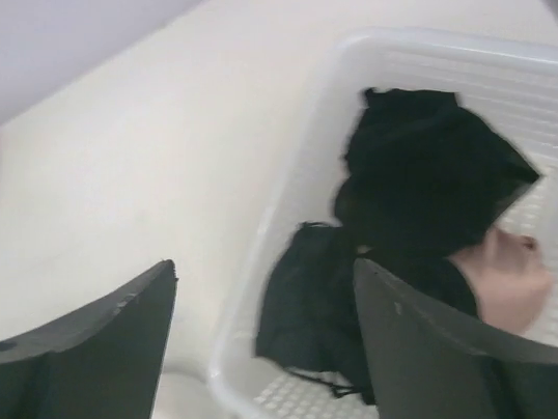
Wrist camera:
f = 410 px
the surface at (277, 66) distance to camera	50.1 cm
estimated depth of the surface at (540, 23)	41.5 cm
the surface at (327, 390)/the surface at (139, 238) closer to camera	the surface at (327, 390)
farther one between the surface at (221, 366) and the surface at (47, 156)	the surface at (47, 156)
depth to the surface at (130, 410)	10.7 cm
